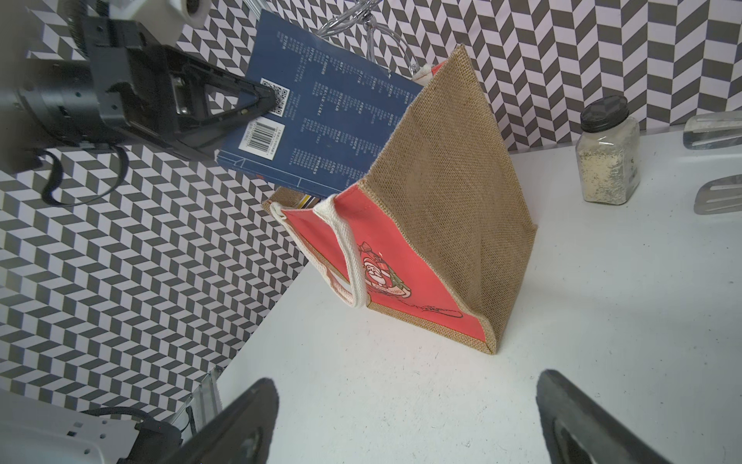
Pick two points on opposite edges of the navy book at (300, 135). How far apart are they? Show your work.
Physical span ≈ 15.0 cm
Opposite edges: (277, 184), (342, 48)
Apparent span = √((342 - 277)² + (184 - 48)²) = 151 px
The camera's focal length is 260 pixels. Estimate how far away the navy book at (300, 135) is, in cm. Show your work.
Distance = focal length × physical span / apparent span = 260 × 15.0 / 151 = 25.8 cm
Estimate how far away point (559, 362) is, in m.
0.26
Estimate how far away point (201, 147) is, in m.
0.23
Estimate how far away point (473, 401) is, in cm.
27.6
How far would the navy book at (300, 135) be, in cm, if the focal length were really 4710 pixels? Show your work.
Distance = focal length × physical span / apparent span = 4710 × 15.0 / 151 = 467.9 cm
